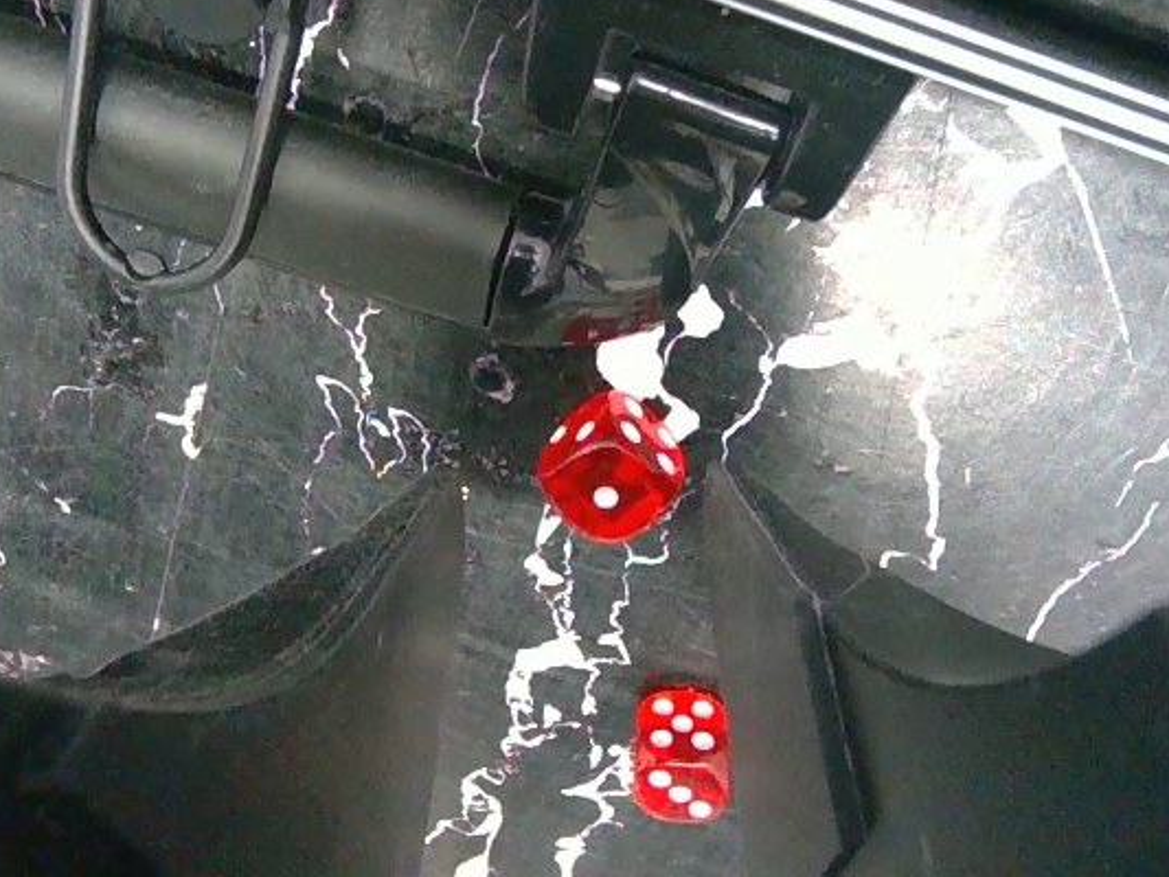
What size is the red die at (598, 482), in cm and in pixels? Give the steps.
True size ≈ 2.2 cm
Opposite edges: (564, 517), (660, 421)
Apparent size = √((660 − 564)² + (517 − 421)²) = 136 px
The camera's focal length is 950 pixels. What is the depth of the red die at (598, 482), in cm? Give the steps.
Depth = focal length × true size ÷ apparent size = 950 × 2.2 ÷ 136 = 15.4 cm
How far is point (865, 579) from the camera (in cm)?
9.4
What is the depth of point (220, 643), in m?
0.079
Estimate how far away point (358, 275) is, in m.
0.131
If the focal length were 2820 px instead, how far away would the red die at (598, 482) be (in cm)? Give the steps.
Depth = focal length × true size ÷ apparent size = 2820 × 2.2 ÷ 136 = 45.6 cm
